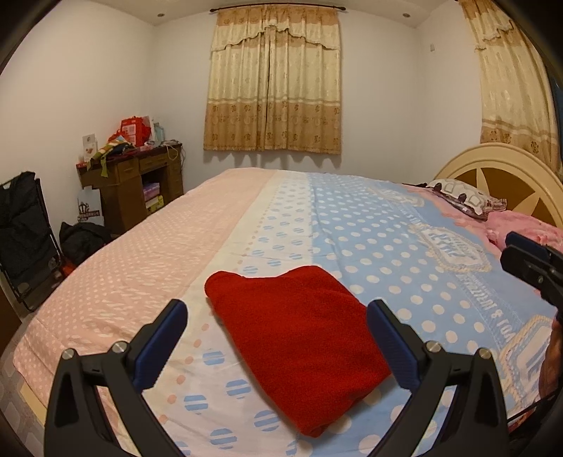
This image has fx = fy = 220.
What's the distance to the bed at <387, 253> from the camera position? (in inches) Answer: 19.8 in
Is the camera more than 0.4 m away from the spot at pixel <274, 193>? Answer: yes
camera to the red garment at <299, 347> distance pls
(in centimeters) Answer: 20.6 cm
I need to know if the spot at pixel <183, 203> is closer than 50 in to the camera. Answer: yes
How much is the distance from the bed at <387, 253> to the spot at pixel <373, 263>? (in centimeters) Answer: 6.9 cm
